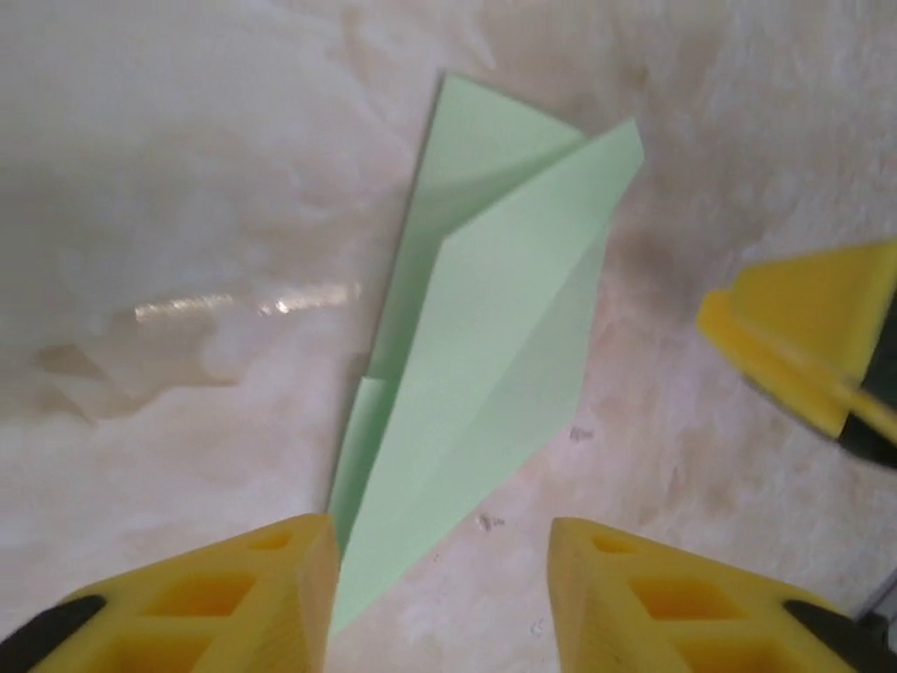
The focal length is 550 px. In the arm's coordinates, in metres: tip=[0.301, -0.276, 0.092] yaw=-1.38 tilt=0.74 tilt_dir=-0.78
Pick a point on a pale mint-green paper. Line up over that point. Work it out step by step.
Pale mint-green paper: at (471, 384)
Spot straight below the gripper: (279, 447)
Offset right in the picture ≈ 0.069 m
Offset up in the picture ≈ 0.013 m
Picture right, in the arm's axes = (cos(yaw), sin(yaw)) = (cos(-1.38), sin(-1.38)) = (0.190, -0.982)
Picture up, in the arm's axes = (-sin(yaw), cos(yaw)) = (0.982, 0.190)
Move = offset right * picture right + offset up * picture up = 0.069 * (0.190, -0.982) + 0.013 * (0.982, 0.190) = (0.026, -0.065) m
Goal = tip + move = (0.301, -0.276) + (0.026, -0.065) = (0.327, -0.341) m
Distance to move = sqrt(0.026^2 + (-0.065)^2) = 0.070 m
Lined up to begin with (within 0.02 m)? 0.070 >= 0.02, so no
